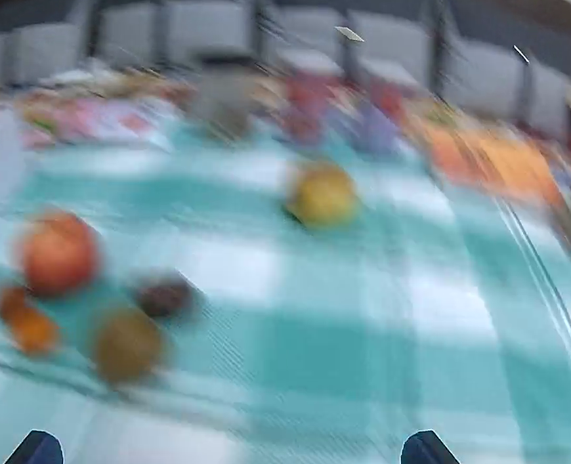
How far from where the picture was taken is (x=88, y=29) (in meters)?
1.234

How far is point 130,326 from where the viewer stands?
197 millimetres

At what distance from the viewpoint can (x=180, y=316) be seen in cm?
24.6

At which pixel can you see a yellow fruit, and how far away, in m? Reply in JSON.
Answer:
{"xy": [323, 194], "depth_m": 0.339}

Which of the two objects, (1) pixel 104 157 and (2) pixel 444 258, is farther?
(1) pixel 104 157

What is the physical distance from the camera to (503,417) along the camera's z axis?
211mm

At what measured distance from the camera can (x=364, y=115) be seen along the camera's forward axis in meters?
0.507

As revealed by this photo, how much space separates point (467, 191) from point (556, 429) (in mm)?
316

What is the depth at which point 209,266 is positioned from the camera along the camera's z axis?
30.4 centimetres

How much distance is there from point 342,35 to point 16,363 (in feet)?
4.014

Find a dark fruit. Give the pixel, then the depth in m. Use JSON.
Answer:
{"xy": [165, 295], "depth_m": 0.243}

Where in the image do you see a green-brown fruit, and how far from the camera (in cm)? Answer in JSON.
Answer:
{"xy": [128, 344], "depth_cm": 19.2}

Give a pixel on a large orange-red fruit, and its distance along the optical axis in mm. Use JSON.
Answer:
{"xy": [59, 253], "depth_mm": 239}

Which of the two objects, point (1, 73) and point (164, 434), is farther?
point (1, 73)

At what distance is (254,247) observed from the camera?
328 millimetres

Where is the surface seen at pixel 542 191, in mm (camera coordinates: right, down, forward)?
(345, -73, 465)

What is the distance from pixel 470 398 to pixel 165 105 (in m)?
0.568

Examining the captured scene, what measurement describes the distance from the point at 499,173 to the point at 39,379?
1.781 feet

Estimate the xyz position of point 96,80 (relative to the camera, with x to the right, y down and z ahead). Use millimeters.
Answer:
(-564, -508, 1118)

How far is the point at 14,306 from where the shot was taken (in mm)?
229

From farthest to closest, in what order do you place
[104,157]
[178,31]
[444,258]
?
[178,31] > [104,157] > [444,258]
